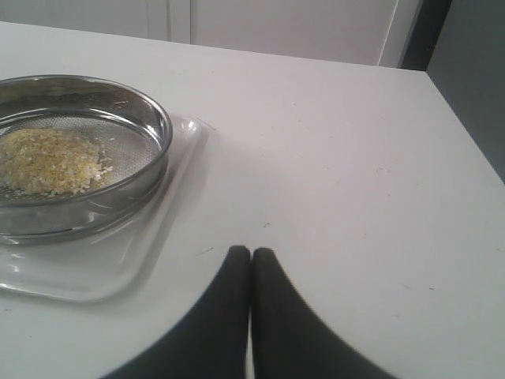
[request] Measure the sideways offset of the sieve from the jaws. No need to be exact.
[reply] The left/right displacement of the sieve relative to the tool tip is 154mm to the left.
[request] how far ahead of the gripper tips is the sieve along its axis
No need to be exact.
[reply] The sieve lies ahead of the gripper tips, along the gripper axis, by 328mm.
